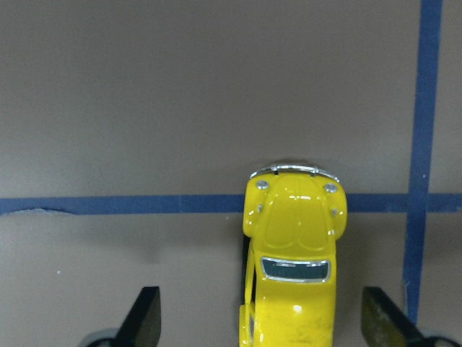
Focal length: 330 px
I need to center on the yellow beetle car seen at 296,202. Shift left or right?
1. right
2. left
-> 1
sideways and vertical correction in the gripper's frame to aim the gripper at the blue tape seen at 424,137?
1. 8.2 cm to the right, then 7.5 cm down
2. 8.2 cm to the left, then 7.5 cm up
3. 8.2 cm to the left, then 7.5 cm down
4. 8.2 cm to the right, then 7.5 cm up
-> 4
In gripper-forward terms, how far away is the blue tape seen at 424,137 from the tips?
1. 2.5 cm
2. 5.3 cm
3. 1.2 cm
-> 3
